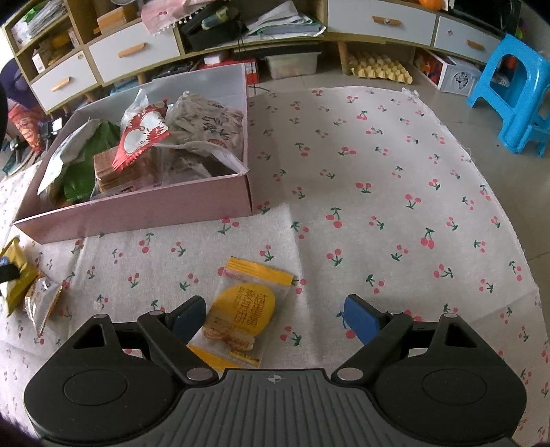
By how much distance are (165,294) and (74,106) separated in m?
1.287

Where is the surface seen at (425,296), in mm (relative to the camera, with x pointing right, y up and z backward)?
(102, -40, -151)

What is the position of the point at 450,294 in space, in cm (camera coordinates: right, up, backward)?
(12.4, -4.0, -14.9)

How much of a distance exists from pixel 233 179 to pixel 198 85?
7.77 inches

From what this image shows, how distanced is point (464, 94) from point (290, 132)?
48.71 inches

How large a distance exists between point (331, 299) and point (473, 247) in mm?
125

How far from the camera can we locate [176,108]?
176 millimetres

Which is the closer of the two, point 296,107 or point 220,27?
point 296,107

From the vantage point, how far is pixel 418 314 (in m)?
0.146

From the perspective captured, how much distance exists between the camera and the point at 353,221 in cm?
18.5

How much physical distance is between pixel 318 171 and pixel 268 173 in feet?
0.139

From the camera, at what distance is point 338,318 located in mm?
151

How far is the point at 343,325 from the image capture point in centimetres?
14.9

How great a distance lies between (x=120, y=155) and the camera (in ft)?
0.492

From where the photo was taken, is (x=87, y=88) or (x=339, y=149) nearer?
(x=339, y=149)

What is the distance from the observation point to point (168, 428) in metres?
0.036

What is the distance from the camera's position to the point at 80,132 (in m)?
0.176

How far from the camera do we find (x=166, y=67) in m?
0.797

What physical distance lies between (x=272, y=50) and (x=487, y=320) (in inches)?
39.68

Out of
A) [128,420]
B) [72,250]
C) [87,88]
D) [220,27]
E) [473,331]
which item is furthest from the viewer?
[87,88]

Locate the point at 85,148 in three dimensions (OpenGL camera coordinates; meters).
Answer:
(-0.182, 0.085, -0.184)

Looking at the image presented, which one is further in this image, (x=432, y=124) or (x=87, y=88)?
(x=87, y=88)

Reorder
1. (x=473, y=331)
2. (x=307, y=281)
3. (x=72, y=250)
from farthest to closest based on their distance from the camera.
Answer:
1. (x=72, y=250)
2. (x=307, y=281)
3. (x=473, y=331)
